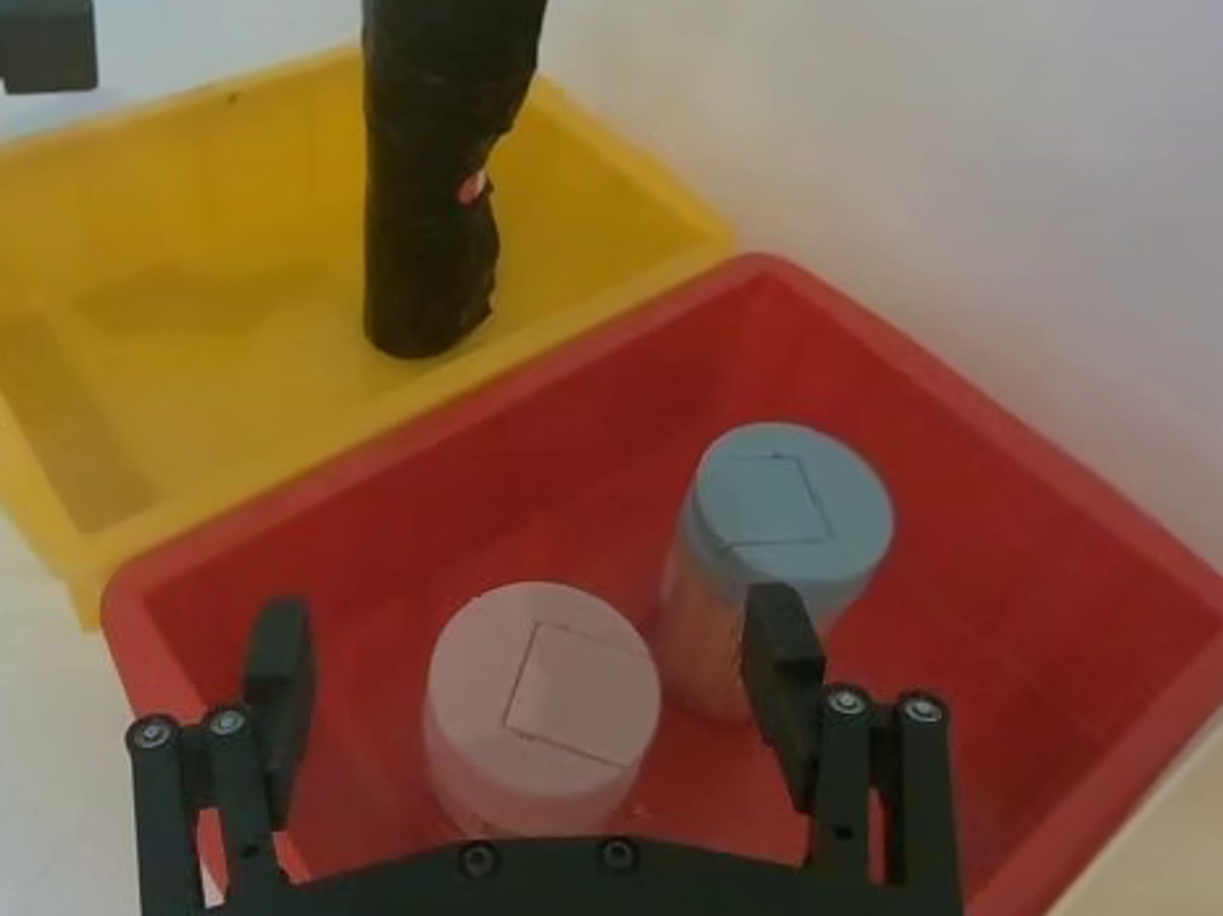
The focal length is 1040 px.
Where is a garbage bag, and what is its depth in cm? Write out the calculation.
Position in the image: (424, 127)
Edges: (367, 117), (517, 120)
Apparent span = √((517 − 367)² + (120 − 117)²) = 150 px
Physical span ≈ 4.5 cm
Distance = focal length × physical span ÷ apparent span = 1040 × 4.5 ÷ 150 = 31.2 cm
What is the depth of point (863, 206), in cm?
38.6
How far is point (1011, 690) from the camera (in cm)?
31.3
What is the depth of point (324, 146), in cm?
40.8
